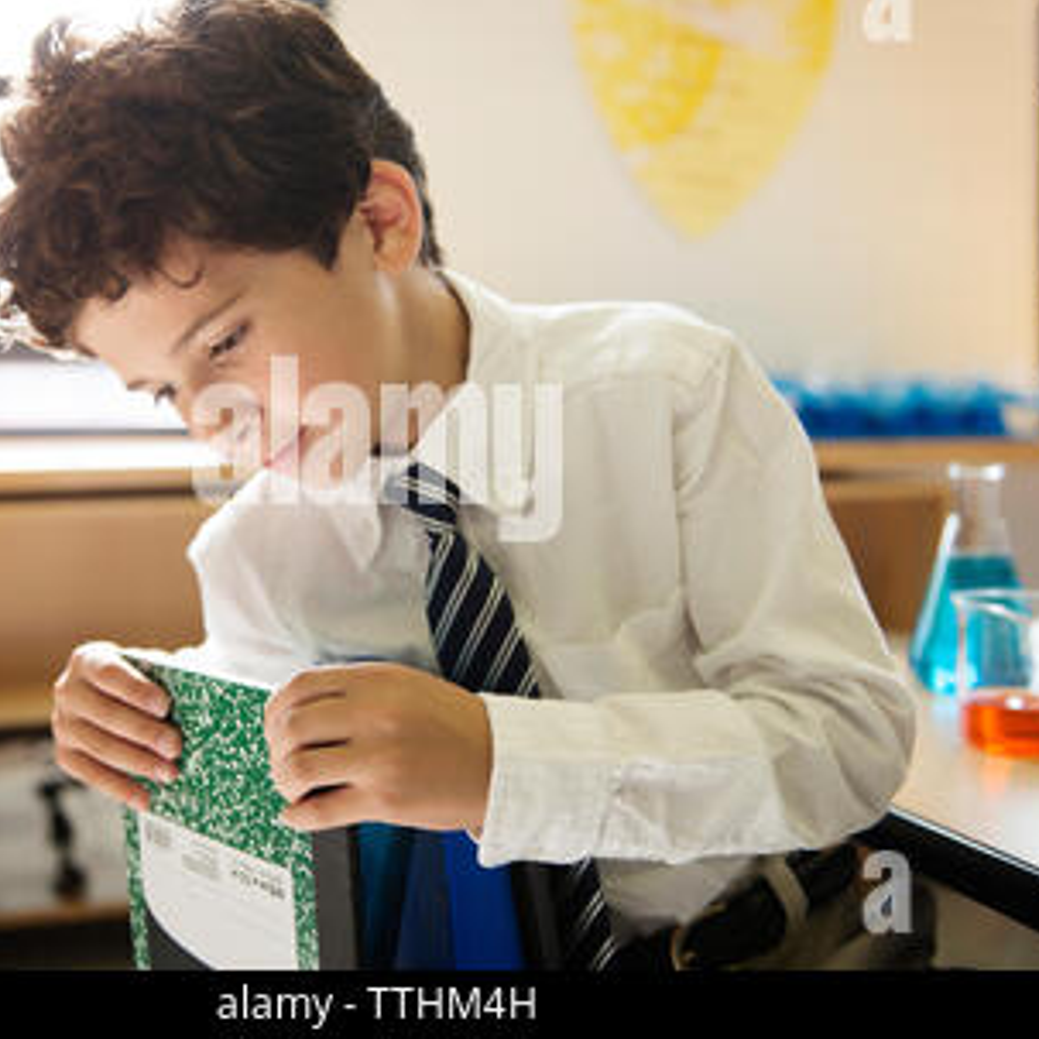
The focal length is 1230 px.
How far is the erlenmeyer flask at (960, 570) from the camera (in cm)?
122.5
